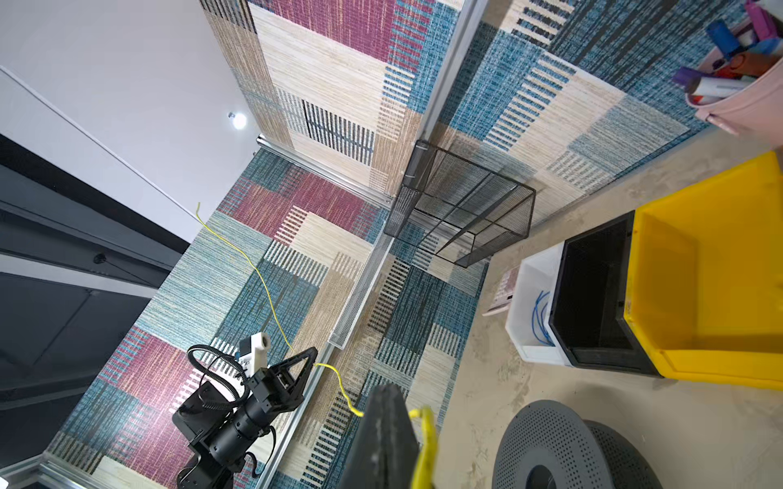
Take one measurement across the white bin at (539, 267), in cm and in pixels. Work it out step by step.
Real span ≈ 18.7 cm
Edge pixels: (532, 255), (539, 362)
Span in the image = √((539 − 532)² + (362 − 255)²) = 107 px
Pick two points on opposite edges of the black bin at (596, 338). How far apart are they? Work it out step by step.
Real span ≈ 18.5 cm
Edge pixels: (586, 232), (607, 369)
Span in the image = √((607 − 586)² + (369 − 232)²) = 139 px
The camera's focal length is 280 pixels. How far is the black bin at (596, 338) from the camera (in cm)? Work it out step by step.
Distance from the camera = focal length × real span / span in the image = 280 × 18.5 / 139 = 37.3 cm
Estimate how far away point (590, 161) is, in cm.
55.7
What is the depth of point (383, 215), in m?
1.040
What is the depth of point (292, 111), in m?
0.814
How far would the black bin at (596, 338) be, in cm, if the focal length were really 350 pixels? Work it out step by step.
Distance from the camera = focal length × real span / span in the image = 350 × 18.5 / 139 = 46.6 cm
